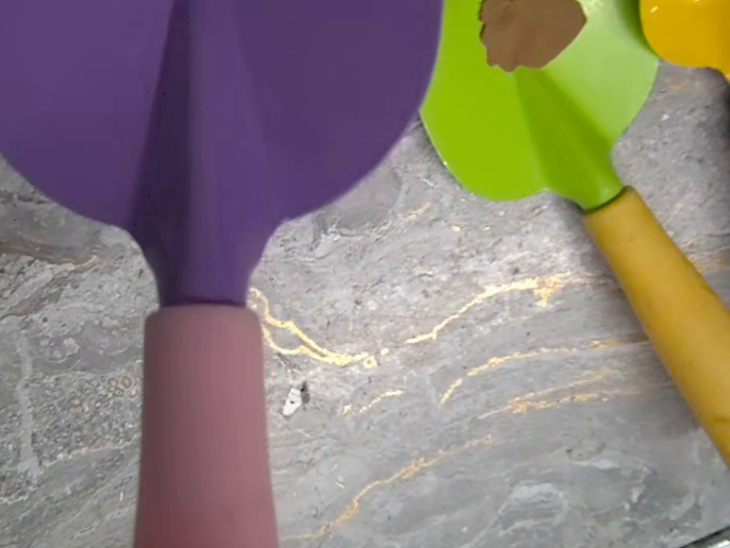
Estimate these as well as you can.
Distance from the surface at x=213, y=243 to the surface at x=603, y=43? Somewhere around 16.8cm.
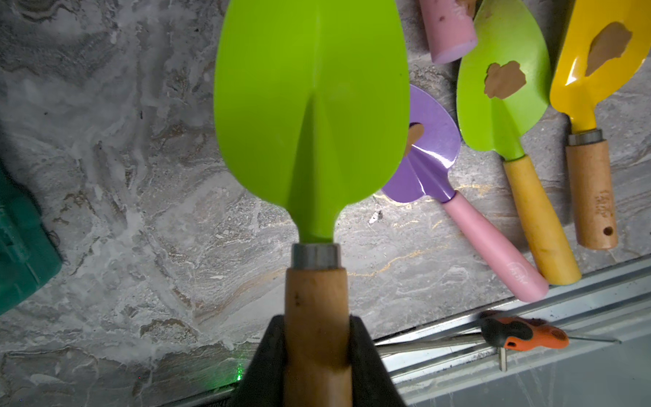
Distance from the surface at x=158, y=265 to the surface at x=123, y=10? Somewhere around 18.1cm.
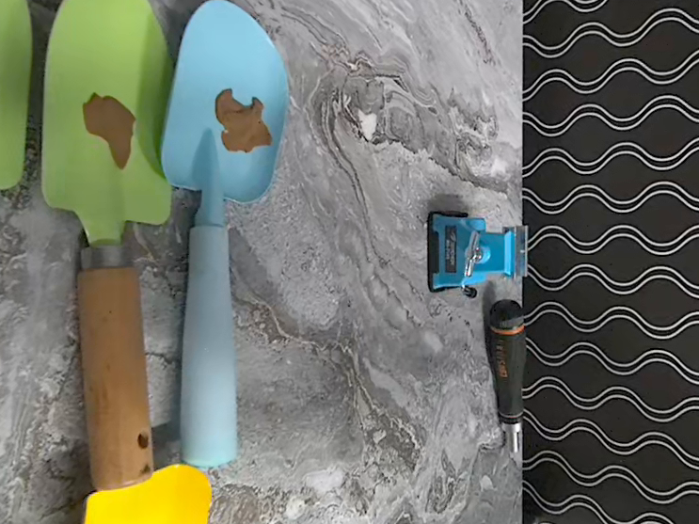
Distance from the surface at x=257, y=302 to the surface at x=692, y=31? Somewhere around 52.9cm.
